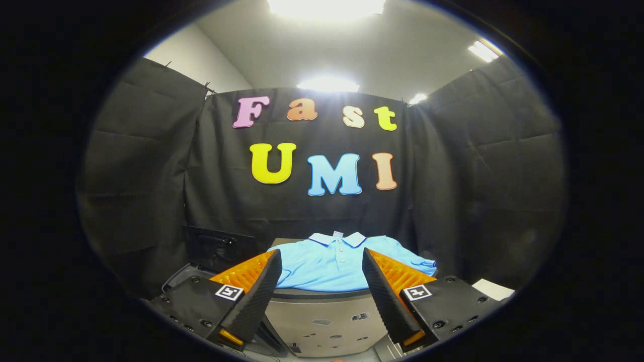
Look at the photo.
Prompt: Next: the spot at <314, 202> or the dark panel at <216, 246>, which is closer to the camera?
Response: The dark panel at <216, 246> is nearer.

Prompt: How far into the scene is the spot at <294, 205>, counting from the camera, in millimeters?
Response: Maybe 1055 mm.

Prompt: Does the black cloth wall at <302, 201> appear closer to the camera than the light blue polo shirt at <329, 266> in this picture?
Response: no

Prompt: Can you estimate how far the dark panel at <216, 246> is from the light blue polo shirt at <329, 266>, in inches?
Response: Estimated: 18.0 in.

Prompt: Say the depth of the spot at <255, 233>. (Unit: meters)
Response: The depth is 0.983 m.

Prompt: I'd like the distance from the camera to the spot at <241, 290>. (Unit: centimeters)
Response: The depth is 6.4 cm.

